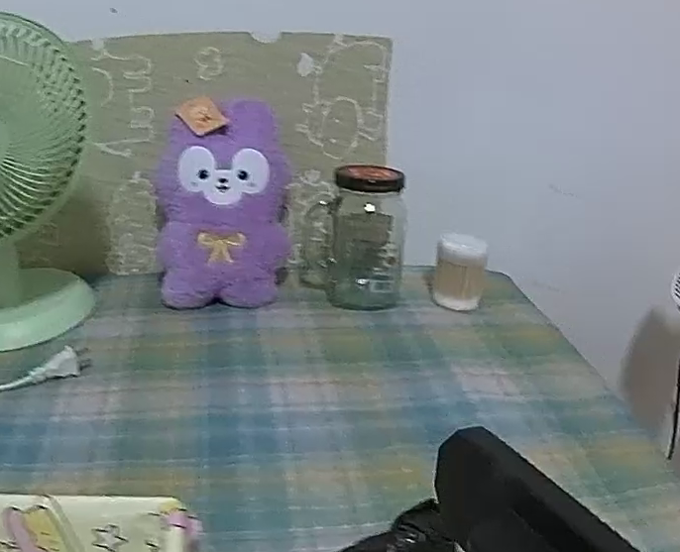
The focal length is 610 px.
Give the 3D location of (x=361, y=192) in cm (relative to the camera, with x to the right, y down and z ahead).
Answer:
(2.2, -8.2, 60.0)

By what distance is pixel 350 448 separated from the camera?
0.424 m

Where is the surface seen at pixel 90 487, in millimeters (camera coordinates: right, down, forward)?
(-163, 137, 361)

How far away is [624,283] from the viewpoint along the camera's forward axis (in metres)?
0.835

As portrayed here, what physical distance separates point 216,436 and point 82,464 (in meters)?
0.100

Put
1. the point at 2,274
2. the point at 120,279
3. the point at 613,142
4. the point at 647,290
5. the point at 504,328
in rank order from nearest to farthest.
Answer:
1. the point at 2,274
2. the point at 504,328
3. the point at 120,279
4. the point at 613,142
5. the point at 647,290

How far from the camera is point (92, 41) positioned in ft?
1.940

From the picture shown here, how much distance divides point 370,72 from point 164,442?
1.516ft

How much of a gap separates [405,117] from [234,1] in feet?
0.757

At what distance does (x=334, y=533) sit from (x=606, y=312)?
0.651 meters

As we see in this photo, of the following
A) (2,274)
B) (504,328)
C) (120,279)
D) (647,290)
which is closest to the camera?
(2,274)

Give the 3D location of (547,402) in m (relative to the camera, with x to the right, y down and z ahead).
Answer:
(0.181, 0.102, 0.497)

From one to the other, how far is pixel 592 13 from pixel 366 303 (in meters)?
0.478

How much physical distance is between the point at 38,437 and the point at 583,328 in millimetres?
738

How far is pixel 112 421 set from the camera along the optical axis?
0.429 m

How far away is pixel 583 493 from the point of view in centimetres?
39.4

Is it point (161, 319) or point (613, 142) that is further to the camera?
point (613, 142)

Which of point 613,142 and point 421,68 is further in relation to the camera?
point 613,142

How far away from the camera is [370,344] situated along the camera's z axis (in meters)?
0.571

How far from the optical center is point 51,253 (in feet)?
2.186

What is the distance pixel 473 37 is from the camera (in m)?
0.671

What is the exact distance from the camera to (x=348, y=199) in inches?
23.91

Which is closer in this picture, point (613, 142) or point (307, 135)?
point (307, 135)
